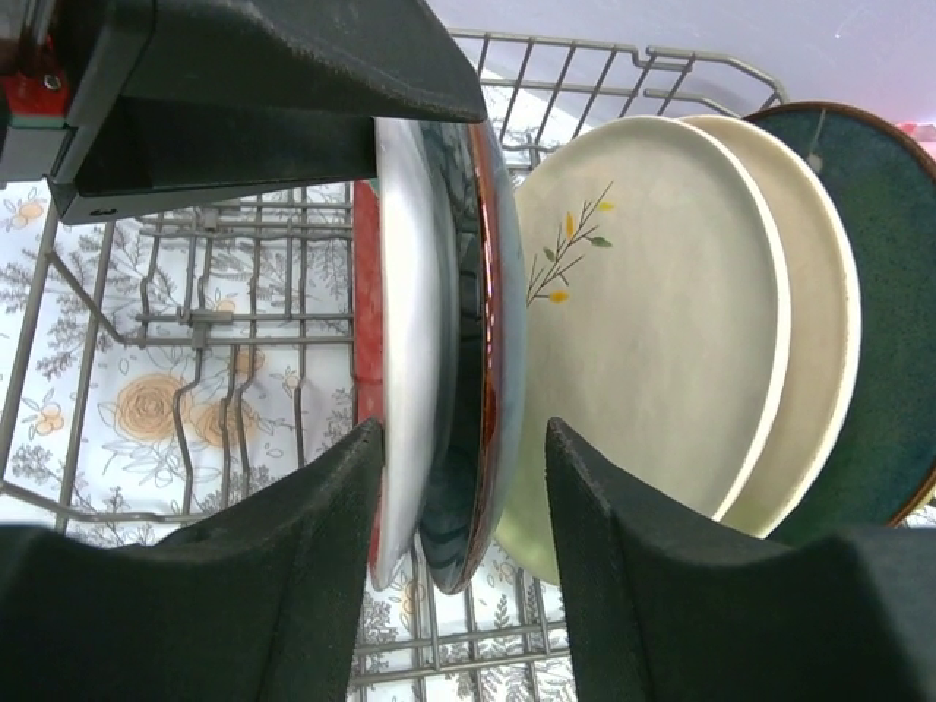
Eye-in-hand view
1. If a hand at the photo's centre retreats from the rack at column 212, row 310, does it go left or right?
right
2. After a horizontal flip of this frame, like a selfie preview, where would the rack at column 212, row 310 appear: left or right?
right
